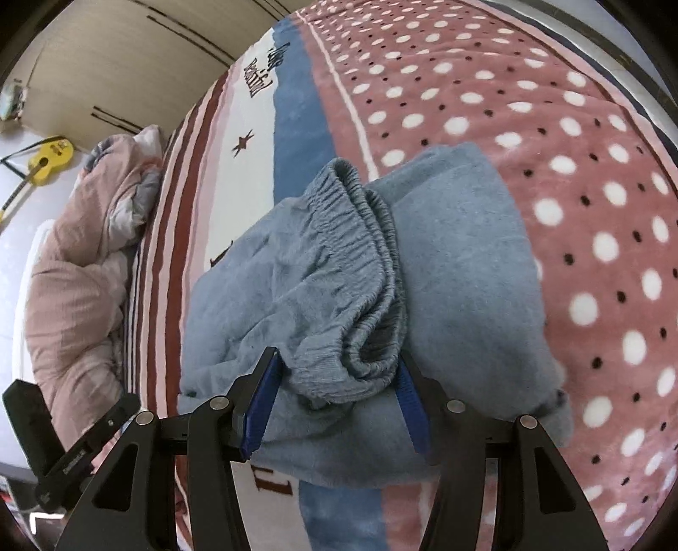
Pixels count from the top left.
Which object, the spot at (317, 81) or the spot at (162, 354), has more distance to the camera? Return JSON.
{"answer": "spot at (162, 354)"}
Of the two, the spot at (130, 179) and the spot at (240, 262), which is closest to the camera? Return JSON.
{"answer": "spot at (240, 262)"}
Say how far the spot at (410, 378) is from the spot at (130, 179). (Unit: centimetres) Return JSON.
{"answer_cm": 89.4}
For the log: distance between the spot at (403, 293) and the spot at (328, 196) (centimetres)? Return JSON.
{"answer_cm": 6.8}
